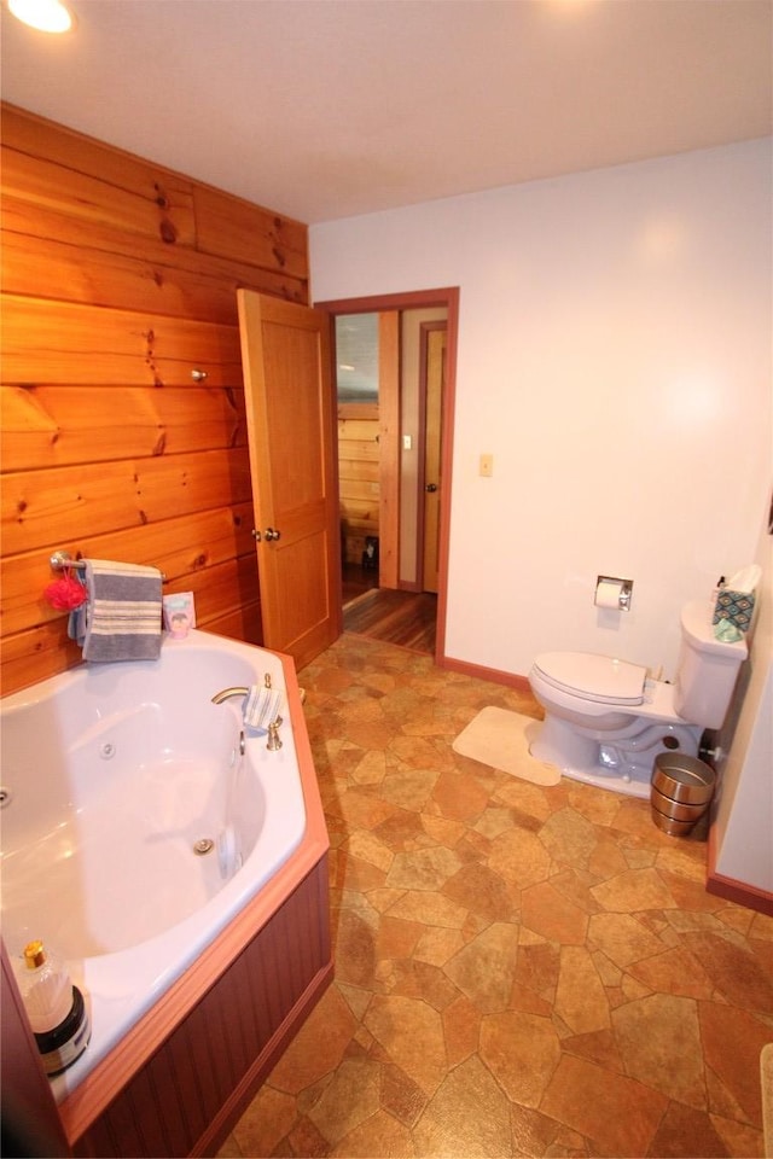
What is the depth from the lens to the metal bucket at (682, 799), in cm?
192.7
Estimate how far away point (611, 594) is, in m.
2.422
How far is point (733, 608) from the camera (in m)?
1.776
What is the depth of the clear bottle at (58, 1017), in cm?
85.1
